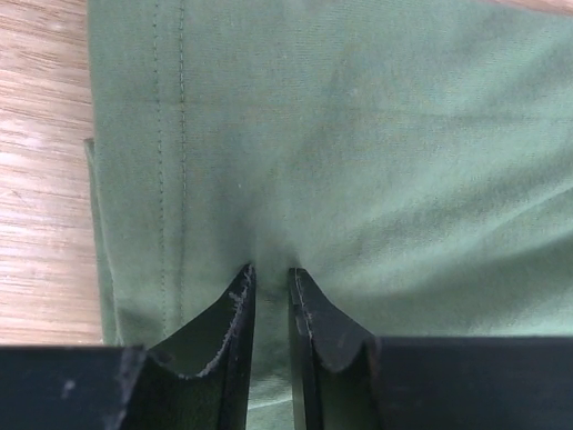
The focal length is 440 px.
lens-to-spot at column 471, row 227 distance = 15.7 cm
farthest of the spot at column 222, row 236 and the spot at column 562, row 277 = the spot at column 562, row 277
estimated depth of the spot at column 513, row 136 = 15.1 cm
